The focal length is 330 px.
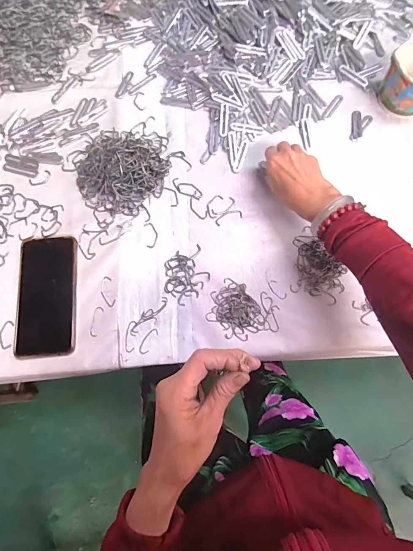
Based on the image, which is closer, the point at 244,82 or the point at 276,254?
the point at 276,254

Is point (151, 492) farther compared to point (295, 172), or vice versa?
point (295, 172)

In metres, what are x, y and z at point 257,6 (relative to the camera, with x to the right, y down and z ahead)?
(0.087, -0.461, 0.573)

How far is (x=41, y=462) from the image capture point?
3.755ft

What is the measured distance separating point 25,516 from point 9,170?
3.839 feet

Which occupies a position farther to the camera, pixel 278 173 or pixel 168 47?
pixel 168 47

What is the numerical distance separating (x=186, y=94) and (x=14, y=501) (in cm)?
135.5

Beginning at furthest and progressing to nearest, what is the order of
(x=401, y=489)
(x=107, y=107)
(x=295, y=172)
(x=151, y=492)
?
(x=401, y=489)
(x=107, y=107)
(x=295, y=172)
(x=151, y=492)

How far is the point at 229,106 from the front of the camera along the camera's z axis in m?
0.55

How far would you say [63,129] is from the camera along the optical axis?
547mm

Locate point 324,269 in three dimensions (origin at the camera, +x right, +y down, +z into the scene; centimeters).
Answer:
(17.2, -0.8, 48.5)

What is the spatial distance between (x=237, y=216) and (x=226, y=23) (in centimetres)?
35.6

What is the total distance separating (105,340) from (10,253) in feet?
0.64

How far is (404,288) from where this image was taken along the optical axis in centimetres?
32.8

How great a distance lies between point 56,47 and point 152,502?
0.71m

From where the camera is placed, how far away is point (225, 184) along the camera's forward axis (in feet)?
1.72

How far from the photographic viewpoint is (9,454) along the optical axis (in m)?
1.15

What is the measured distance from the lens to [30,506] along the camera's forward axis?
112.5 cm

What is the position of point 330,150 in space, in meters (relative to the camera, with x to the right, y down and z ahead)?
(0.206, -0.206, 0.554)

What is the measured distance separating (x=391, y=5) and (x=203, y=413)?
0.79 metres

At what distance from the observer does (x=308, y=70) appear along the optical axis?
0.58 metres

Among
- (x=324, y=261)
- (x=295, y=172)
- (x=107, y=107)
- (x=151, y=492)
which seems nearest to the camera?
(x=151, y=492)

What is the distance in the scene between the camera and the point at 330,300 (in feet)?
1.57
